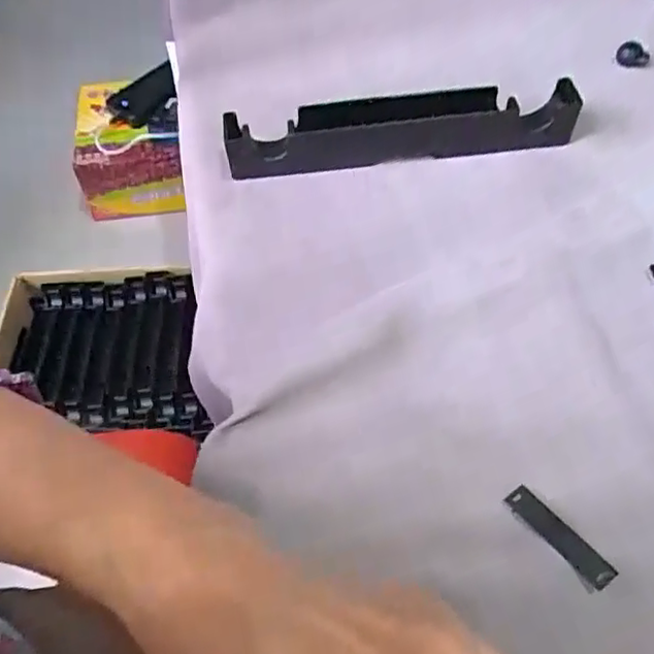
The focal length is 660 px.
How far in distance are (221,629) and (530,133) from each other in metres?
0.313

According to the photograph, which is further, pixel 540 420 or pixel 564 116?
pixel 564 116

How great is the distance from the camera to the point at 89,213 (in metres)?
1.076

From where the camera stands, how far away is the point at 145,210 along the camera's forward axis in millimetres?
1089

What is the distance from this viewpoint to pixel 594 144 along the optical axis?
0.385m

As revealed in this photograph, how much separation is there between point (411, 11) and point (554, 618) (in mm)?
397

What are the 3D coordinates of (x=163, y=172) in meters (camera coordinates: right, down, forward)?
(-0.260, -0.245, 1.041)

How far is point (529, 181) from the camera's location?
1.196ft

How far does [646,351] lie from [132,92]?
3.250ft

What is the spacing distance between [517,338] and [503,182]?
104 millimetres

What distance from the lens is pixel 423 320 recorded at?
309mm

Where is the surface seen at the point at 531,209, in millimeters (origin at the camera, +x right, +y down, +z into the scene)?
(109, -62, 348)

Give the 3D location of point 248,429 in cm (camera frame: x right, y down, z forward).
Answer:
(-3.4, 4.4, 28.4)

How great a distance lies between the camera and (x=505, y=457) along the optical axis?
0.903ft

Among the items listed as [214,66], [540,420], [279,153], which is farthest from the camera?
[214,66]

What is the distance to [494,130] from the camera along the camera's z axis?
37.2 cm

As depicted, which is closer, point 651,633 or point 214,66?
point 651,633

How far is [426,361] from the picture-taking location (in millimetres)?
300

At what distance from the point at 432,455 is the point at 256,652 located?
0.126 meters

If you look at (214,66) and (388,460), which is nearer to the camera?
(388,460)

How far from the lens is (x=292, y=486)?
0.886ft

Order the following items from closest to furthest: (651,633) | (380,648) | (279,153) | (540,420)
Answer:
(380,648) → (651,633) → (540,420) → (279,153)

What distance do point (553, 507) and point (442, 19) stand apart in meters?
0.348
